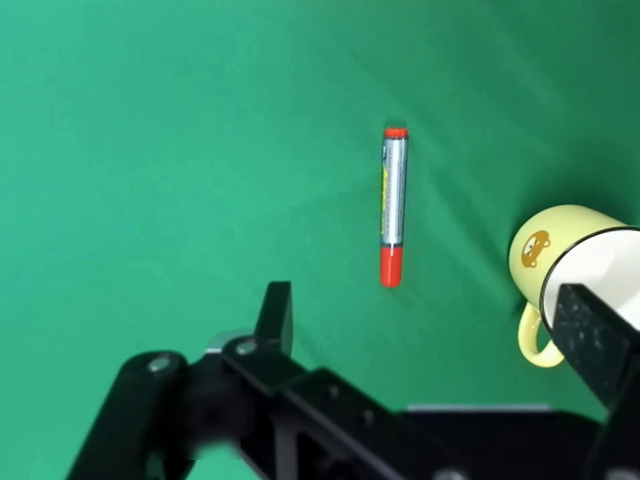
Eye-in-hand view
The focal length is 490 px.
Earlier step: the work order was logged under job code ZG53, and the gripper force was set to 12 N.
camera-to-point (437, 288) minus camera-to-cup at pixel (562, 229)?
Roughly 7.1 centimeters farther from the camera.
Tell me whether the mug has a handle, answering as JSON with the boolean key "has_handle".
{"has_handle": true}
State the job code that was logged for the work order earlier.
The job code logged earlier was ZG53.
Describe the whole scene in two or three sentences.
A red and silver marker lies on a green surface, with a pale yellow mug tipped on its side to the right. The mug has a white interior, a dark rim and a small brown bear face on its outside. Black gripper parts reach in from the bottom of the view.
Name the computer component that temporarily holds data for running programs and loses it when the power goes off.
RAM
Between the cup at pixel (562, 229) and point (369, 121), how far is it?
It comes to 16.1 centimeters.
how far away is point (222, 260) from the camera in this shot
That's 41.0 centimeters.
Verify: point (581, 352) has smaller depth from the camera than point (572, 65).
Yes
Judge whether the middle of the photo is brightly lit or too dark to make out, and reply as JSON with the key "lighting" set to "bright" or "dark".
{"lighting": "bright"}
